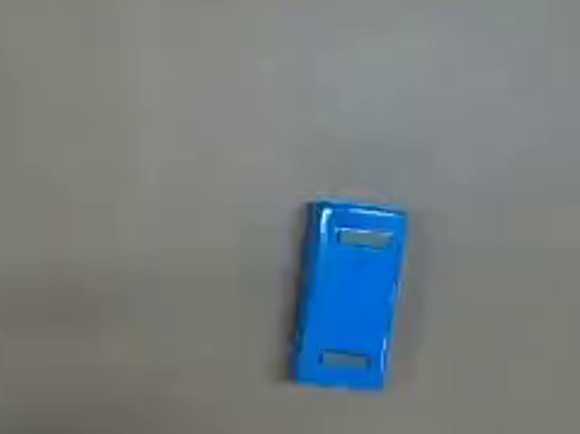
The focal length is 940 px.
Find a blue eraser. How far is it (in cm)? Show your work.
Pixel: (350, 297)
Edges: (337, 387), (358, 204)
Span in the image = √((358 − 337)² + (387 − 204)²) = 184 px
Physical span ≈ 10.8 cm
Depth = focal length × physical span ÷ span in the image = 940 × 10.8 ÷ 184 = 55.2 cm
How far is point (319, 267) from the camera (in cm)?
54.3
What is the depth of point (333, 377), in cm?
55.6
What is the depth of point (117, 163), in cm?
56.8
